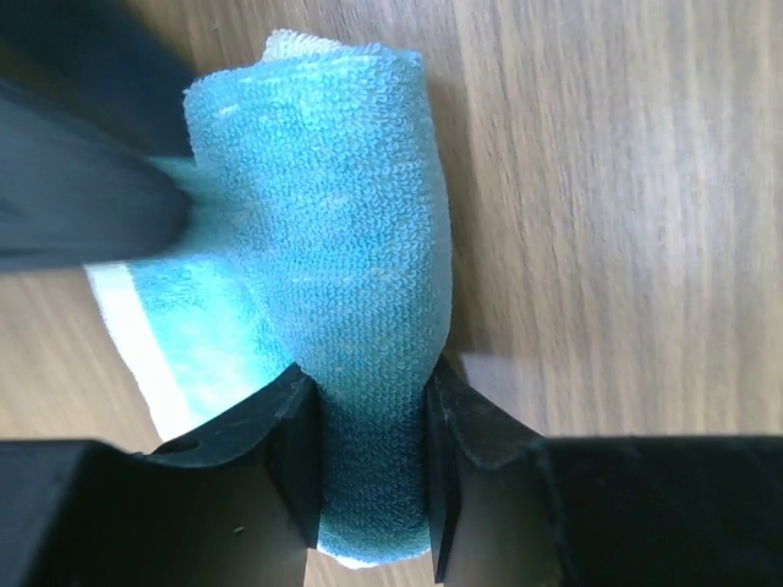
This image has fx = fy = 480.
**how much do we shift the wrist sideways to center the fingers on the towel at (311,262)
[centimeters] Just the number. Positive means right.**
-1.2

